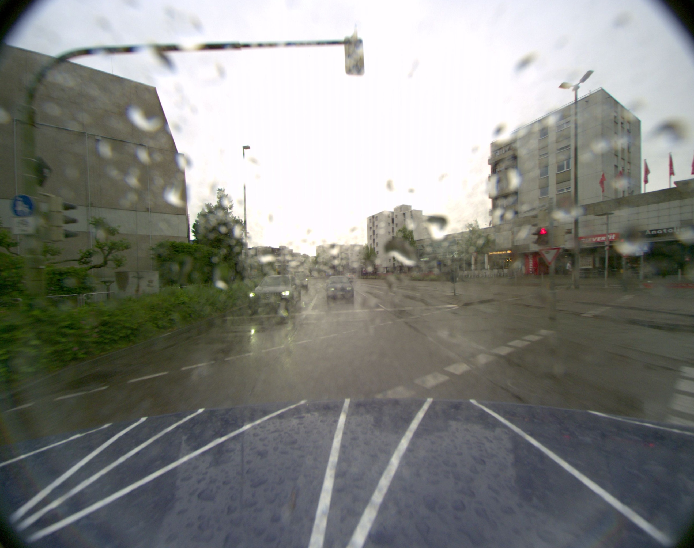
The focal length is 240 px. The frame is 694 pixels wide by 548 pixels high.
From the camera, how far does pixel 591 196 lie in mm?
31982

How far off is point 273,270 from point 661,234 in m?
38.2

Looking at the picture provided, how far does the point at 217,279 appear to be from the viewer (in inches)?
819

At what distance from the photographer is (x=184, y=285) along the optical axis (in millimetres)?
16404

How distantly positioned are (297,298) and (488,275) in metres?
27.9

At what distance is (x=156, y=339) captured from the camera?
629cm

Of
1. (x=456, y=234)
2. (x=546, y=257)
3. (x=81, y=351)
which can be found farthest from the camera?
(x=456, y=234)

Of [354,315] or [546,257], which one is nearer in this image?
[546,257]

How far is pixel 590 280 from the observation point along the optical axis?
2110 centimetres

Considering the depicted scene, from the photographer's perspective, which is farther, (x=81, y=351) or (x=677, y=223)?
(x=677, y=223)

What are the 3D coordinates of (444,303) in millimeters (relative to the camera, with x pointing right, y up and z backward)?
(4758, -1326, -12057)

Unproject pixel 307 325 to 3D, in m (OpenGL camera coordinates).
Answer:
(-1.35, -1.62, -8.09)

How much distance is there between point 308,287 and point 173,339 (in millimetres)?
20252

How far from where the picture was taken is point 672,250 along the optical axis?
26924mm

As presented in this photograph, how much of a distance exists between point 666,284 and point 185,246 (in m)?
32.2

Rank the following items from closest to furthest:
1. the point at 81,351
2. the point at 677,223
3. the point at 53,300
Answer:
1. the point at 81,351
2. the point at 53,300
3. the point at 677,223

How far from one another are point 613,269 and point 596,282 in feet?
29.9

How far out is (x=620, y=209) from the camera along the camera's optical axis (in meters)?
24.2

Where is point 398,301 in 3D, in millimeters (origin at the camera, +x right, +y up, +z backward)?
(2712, -1371, -13315)

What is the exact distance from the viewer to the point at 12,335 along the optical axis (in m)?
3.70

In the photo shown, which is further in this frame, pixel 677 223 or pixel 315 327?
pixel 677 223

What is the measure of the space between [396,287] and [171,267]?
1760cm

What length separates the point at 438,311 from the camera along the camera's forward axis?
397 inches
